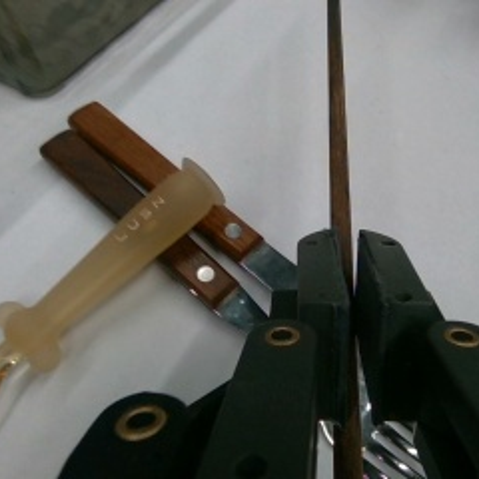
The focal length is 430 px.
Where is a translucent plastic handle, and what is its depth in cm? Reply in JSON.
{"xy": [178, 202], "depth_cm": 14.2}
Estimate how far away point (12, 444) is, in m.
0.125
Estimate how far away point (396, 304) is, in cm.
7.4
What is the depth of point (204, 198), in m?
0.147
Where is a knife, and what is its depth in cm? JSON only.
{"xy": [112, 136], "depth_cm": 16.8}
